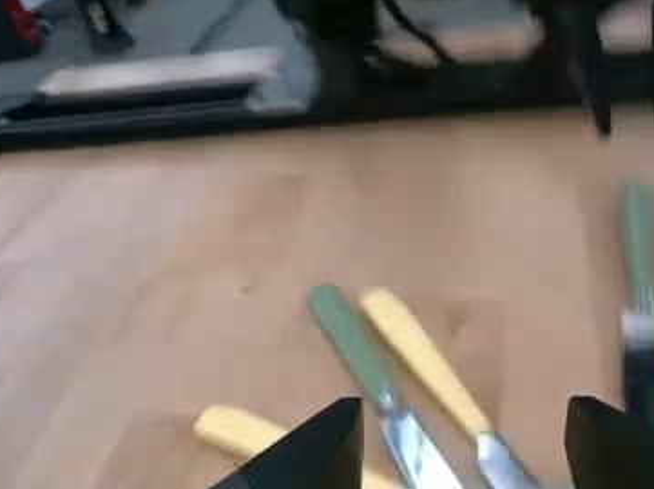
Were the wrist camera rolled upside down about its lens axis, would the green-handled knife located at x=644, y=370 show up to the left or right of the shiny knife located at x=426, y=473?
Left.

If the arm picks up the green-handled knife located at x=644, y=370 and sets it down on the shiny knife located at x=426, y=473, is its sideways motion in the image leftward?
Yes.

